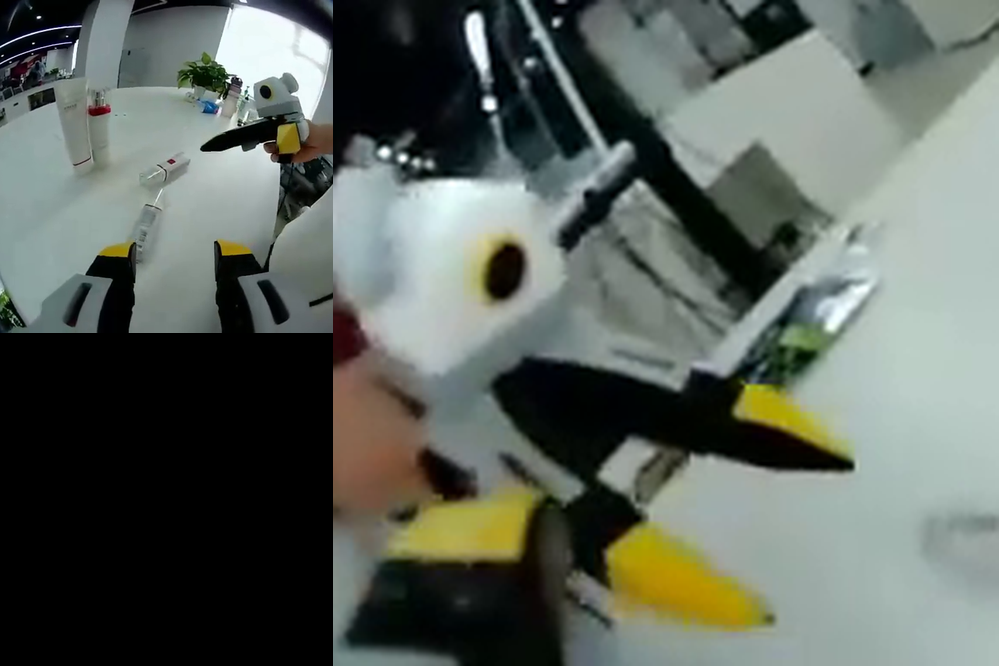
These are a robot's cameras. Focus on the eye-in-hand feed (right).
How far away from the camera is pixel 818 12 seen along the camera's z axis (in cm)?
418.6

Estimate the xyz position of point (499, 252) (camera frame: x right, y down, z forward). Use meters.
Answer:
(-0.059, -0.025, 0.247)

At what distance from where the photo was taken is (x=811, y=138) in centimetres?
206.8

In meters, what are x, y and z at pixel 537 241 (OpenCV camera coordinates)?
(-0.048, -0.031, 0.261)

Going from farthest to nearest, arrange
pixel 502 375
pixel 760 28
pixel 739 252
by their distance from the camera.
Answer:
pixel 760 28, pixel 739 252, pixel 502 375

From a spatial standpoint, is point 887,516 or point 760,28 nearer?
point 887,516

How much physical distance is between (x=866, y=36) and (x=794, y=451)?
175.10 inches

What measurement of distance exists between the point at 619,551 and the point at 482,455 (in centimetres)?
6.0

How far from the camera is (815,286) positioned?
59.8 cm

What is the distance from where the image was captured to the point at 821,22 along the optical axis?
4218mm

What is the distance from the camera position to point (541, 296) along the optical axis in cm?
27.1

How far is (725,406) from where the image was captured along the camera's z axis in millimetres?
266

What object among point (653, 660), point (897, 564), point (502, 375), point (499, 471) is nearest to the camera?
point (499, 471)

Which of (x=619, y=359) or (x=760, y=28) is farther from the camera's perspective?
(x=760, y=28)

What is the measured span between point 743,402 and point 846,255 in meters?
0.371

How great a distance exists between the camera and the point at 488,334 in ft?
0.834

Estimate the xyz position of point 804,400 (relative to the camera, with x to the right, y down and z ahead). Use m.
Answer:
(0.091, 0.045, 0.478)

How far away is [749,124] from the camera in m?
2.040

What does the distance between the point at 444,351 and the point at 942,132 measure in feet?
1.853

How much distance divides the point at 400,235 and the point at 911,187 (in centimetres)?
49.0

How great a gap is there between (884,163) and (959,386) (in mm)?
1926

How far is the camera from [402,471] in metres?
0.273
